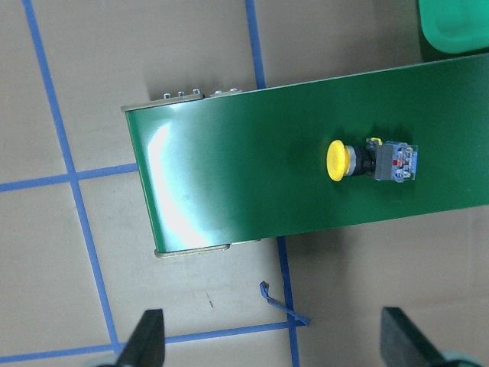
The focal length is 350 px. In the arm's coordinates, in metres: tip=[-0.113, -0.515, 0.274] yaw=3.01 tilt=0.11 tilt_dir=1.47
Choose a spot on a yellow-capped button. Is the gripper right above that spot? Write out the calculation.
Yellow-capped button: at (338, 156)
Going straight down, the gripper lands at: (258, 198)
Offset right in the picture: about 0.073 m
Offset up in the picture: about 0.046 m
Picture right, in the arm's axes = (cos(yaw), sin(yaw)) = (cos(3.01), sin(3.01)) = (-0.991, 0.131)
Picture up, in the arm's axes = (-sin(yaw), cos(yaw)) = (-0.131, -0.991)
Move = offset right * picture right + offset up * picture up = 0.073 * (-0.991, 0.131) + 0.046 * (-0.131, -0.991) = (-0.078, -0.036) m
Goal = tip + move = (-0.113, -0.515) + (-0.078, -0.036) = (-0.191, -0.551) m
Length of the move = sqrt((-0.078)^2 + (-0.036)^2) = 0.086 m
Lined up (within 0.02 m)? 0.086 >= 0.02, so no
